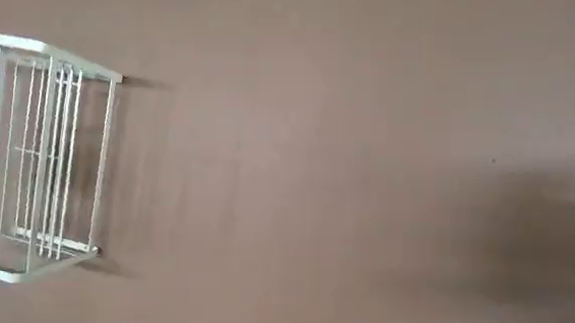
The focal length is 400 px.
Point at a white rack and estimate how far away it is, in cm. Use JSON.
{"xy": [23, 218], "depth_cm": 70.9}
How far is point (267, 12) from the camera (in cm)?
60.4
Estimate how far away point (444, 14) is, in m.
0.559
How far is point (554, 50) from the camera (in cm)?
53.7
